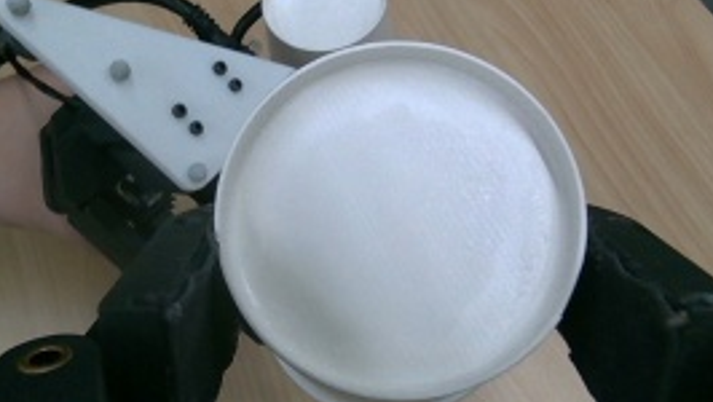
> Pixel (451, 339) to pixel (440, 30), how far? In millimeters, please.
The distance is about 389 millimeters.
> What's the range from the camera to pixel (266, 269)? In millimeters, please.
About 85 millimeters.
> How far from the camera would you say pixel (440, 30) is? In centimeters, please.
Roughly 43.8 centimeters.
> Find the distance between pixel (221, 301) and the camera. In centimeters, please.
8.4 centimeters, roughly.
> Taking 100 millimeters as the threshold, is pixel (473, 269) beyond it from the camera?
nope
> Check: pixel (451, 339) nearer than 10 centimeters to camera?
yep
